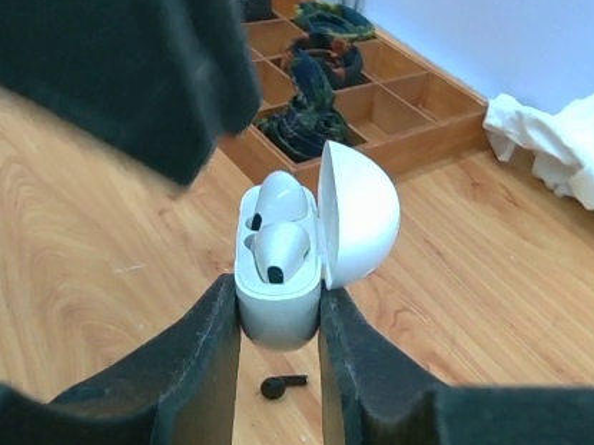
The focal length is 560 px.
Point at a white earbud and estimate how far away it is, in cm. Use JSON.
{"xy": [282, 243], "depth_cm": 13.0}
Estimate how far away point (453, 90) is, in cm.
60.8
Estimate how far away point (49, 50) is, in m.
0.084
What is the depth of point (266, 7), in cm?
65.9
